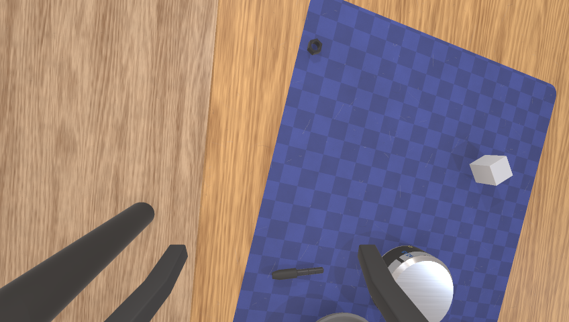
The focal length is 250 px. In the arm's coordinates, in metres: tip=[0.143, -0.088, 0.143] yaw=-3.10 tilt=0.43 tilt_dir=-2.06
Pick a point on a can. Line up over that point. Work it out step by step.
Can: at (421, 280)
Where the gripper would land: (253, 201)
Offset right in the picture ≈ 0.171 m
Offset up in the picture ≈ -0.084 m
Picture right, in the arm's axes = (cos(yaw), sin(yaw)) = (cos(-3.10), sin(-3.10)) = (-0.999, -0.042)
Picture up, in the arm's axes = (-sin(yaw), cos(yaw)) = (0.042, -0.999)
Move = offset right × picture right + offset up × picture up = 0.171 × (-0.999, -0.042) + (-0.084) × (0.042, -0.999) = (-0.174, 0.077) m
Goal = tip + move = (0.143, -0.088) + (-0.174, 0.077) = (-0.031, -0.011) m
Distance to move = √((-0.174)² + 0.077²) = 0.190 m
Lined up already (within 0.02 m)? 0.190 ≥ 0.02, so no
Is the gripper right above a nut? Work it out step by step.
Nut: at (317, 43)
Where the gripper would land: (253, 201)
Offset right in the picture ≈ 0.068 m
Offset up in the picture ≈ 0.158 m
Picture right, in the arm's axes = (cos(yaw), sin(yaw)) = (cos(-3.10), sin(-3.10)) = (-0.999, -0.042)
Picture up, in the arm's axes = (-sin(yaw), cos(yaw)) = (0.042, -0.999)
Move = offset right × picture right + offset up × picture up = 0.068 × (-0.999, -0.042) + 0.158 × (0.042, -0.999) = (-0.061, -0.161) m
Goal = tip + move = (0.143, -0.088) + (-0.061, -0.161) = (0.082, -0.249) m
Distance to move = √((-0.061)² + (-0.161)²) = 0.172 m
Lined up (within 0.02 m)? 0.172 ≥ 0.02, so no
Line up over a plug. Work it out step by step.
Plug: at (295, 273)
Where the gripper would land: (253, 201)
Offset right in the picture ≈ 0.042 m
Offset up in the picture ≈ -0.075 m
Picture right, in the arm's axes = (cos(yaw), sin(yaw)) = (cos(-3.10), sin(-3.10)) = (-0.999, -0.042)
Picture up, in the arm's axes = (-sin(yaw), cos(yaw)) = (0.042, -0.999)
Move = offset right × picture right + offset up × picture up = 0.042 × (-0.999, -0.042) + (-0.075) × (0.042, -0.999) = (-0.045, 0.073) m
Goal = tip + move = (0.143, -0.088) + (-0.045, 0.073) = (0.098, -0.015) m
Distance to move = √((-0.045)² + 0.073²) = 0.086 m
Lined up already (within 0.02 m)? 0.086 ≥ 0.02, so no
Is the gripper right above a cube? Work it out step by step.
Cube: at (491, 170)
Where the gripper would land: (253, 201)
Offset right in the picture ≈ 0.264 m
Offset up in the picture ≈ 0.027 m
Picture right, in the arm's axes = (cos(yaw), sin(yaw)) = (cos(-3.10), sin(-3.10)) = (-0.999, -0.042)
Picture up, in the arm's axes = (-sin(yaw), cos(yaw)) = (0.042, -0.999)
Move = offset right × picture right + offset up × picture up = 0.264 × (-0.999, -0.042) + 0.027 × (0.042, -0.999) = (-0.263, -0.038) m
Goal = tip + move = (0.143, -0.088) + (-0.263, -0.038) = (-0.120, -0.126) m
Distance to move = √((-0.263)² + (-0.038)²) = 0.266 m
Lined up (within 0.02 m)? 0.266 ≥ 0.02, so no
